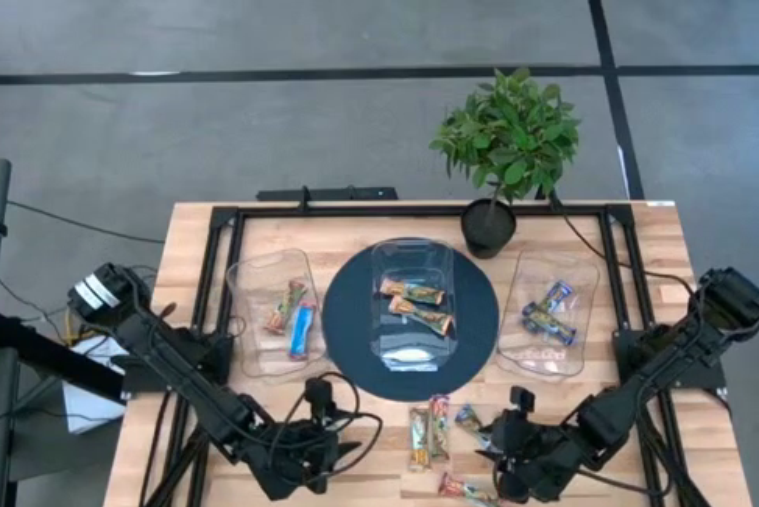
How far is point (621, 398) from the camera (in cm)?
69.5
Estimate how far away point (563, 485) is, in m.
0.679
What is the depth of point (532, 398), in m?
0.863
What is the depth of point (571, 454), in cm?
69.9
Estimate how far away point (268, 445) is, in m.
0.724
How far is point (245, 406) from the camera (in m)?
0.724
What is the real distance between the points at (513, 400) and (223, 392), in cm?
46.3
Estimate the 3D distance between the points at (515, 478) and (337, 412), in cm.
30.6
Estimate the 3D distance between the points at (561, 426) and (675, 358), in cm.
18.5
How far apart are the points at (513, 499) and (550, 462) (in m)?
0.135
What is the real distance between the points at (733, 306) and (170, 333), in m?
0.853
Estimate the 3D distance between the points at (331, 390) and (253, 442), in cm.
14.5
